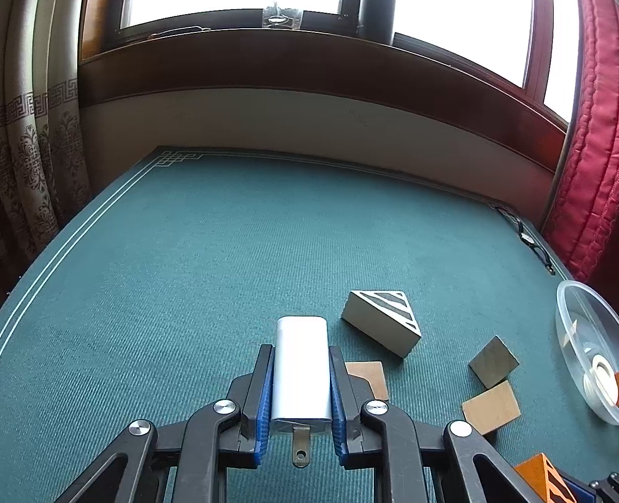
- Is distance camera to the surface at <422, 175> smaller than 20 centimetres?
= no
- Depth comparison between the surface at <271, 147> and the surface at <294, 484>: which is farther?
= surface at <271, 147>
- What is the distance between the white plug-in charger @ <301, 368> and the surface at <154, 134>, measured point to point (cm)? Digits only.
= 55.2
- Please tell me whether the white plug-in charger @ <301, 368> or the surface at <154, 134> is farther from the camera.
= surface at <154, 134>
